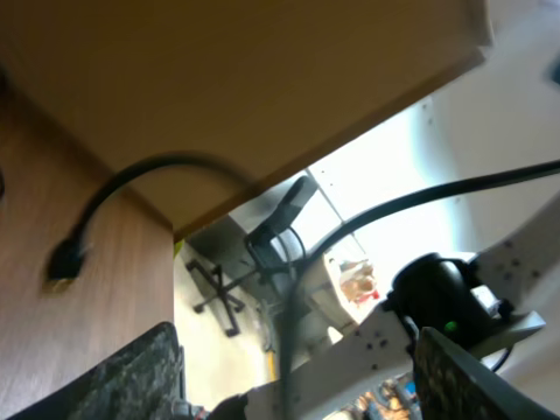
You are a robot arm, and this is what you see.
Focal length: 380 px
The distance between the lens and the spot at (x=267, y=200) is 2.91 m.
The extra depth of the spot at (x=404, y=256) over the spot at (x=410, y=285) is 3.09 m.
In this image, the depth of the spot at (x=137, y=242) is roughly 0.73 m.
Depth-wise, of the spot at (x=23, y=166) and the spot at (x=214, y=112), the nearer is the spot at (x=23, y=166).
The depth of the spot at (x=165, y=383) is 0.09 m.
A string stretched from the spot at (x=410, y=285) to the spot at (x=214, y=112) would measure 0.57 m.
